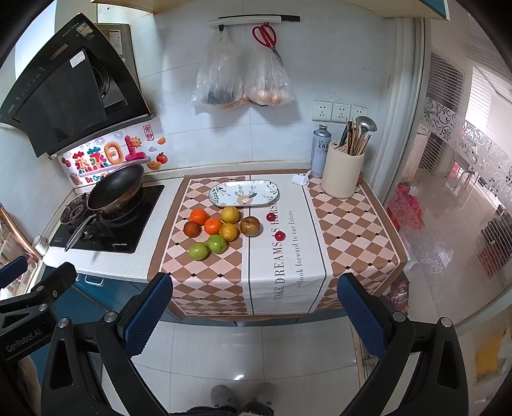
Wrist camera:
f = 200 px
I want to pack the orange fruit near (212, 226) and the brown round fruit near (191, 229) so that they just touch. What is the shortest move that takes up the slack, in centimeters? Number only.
2.4
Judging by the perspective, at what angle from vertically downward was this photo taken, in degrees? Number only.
47
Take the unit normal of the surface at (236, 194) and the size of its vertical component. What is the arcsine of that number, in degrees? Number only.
89
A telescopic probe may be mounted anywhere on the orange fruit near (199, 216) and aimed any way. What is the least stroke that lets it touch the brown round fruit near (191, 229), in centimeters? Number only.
1.6
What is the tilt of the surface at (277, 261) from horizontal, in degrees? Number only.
0
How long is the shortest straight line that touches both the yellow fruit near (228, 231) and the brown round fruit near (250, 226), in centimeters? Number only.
1.1
